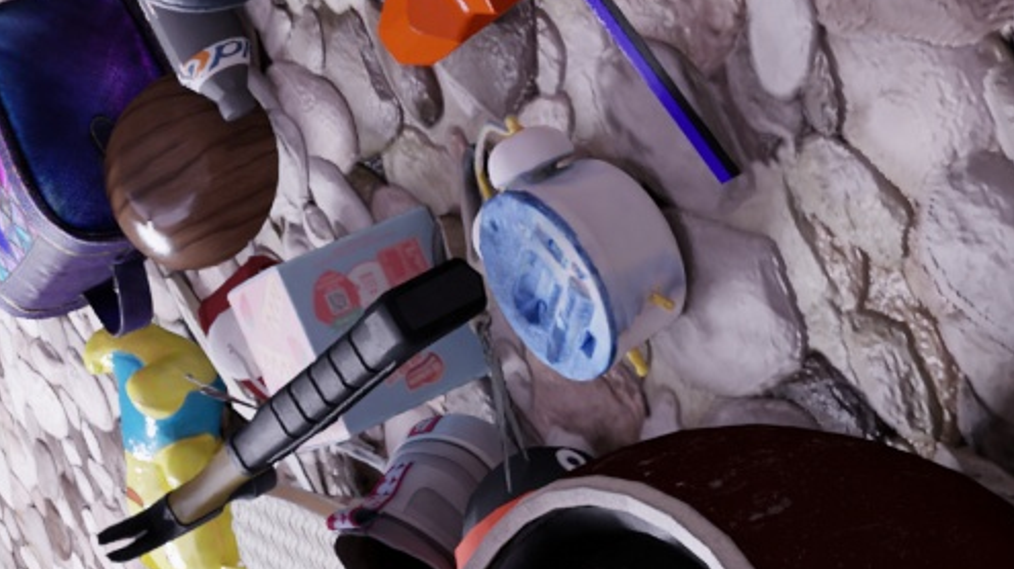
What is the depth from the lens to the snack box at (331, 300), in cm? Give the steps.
Edge pixels: (209, 352), (451, 257)
Actual span across the view ≈ 13.5 cm
Span in pixels = √((451 - 209)² + (352 - 257)²) = 260 px
Focal length ≈ 1880 px
Depth = focal length × actual span / span in pixels = 1880 × 13.5 / 260 = 97.6 cm
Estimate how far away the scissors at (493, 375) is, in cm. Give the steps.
Edge pixels: (487, 125), (506, 488)
Actual span across the view ≈ 17.3 cm
Span in pixels = √((506 - 487)² + (488 - 125)²) = 363 px
Depth = focal length × actual span / span in pixels = 1880 × 17.3 / 363 = 89.6 cm
